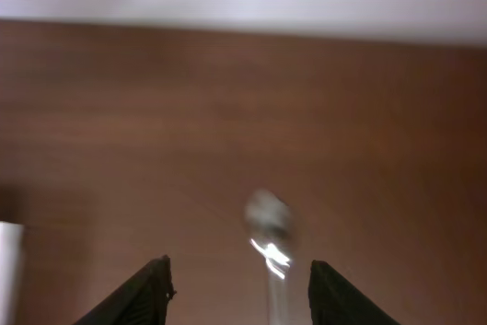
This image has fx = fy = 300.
<question>State the distance between the gripper fingertips and the blurred spoon handle seen at column 277, row 275.
[1] 128 mm
[2] 410 mm
[3] 229 mm</question>
<answer>3</answer>
